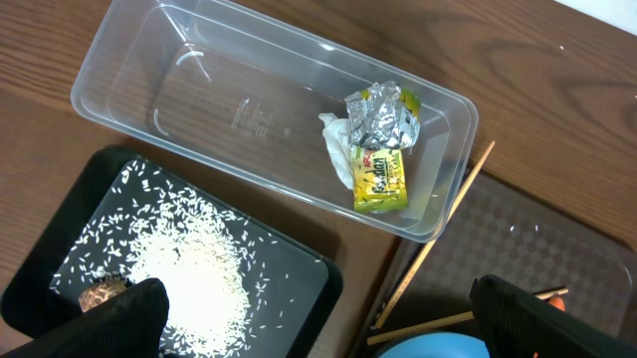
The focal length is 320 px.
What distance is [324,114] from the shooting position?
35.4 centimetres

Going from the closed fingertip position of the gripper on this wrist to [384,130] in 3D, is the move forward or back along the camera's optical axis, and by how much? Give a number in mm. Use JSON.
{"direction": "forward", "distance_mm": 172}

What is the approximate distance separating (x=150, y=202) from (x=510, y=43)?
1.506 feet

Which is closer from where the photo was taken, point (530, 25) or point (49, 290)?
point (49, 290)

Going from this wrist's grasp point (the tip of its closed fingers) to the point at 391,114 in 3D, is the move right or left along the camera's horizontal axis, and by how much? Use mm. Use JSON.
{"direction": "right", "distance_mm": 58}

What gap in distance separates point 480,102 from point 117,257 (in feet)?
1.440

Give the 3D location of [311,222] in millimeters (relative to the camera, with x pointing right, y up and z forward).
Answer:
(-11, -46, 356)

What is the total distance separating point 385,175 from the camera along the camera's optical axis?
1.090 feet

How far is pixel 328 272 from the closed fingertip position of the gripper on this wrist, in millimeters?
262

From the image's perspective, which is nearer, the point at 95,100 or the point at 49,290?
the point at 95,100

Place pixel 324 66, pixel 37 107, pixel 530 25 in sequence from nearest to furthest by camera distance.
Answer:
pixel 324 66, pixel 37 107, pixel 530 25

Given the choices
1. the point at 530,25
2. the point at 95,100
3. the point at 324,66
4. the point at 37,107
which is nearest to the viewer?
the point at 95,100

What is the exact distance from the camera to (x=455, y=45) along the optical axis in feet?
1.277

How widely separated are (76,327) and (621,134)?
547 millimetres

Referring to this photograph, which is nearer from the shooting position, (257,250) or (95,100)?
(95,100)

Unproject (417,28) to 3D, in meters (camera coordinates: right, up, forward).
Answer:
(0.116, 0.183, 0.387)

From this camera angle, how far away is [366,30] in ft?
1.249

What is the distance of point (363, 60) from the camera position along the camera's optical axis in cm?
27.4

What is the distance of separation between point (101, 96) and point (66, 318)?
226 millimetres

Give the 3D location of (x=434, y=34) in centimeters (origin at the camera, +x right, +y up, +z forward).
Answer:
(13.7, 17.6, 38.8)

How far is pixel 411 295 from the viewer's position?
1.158 feet

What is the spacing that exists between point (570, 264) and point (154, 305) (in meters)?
0.449

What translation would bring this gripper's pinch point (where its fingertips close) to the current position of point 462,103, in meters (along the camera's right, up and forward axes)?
(0.123, 0.099, 0.183)

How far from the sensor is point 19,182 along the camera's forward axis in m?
0.330

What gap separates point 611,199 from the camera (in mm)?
390

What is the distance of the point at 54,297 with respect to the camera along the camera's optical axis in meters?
0.322

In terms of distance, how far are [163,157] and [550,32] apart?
0.489 meters
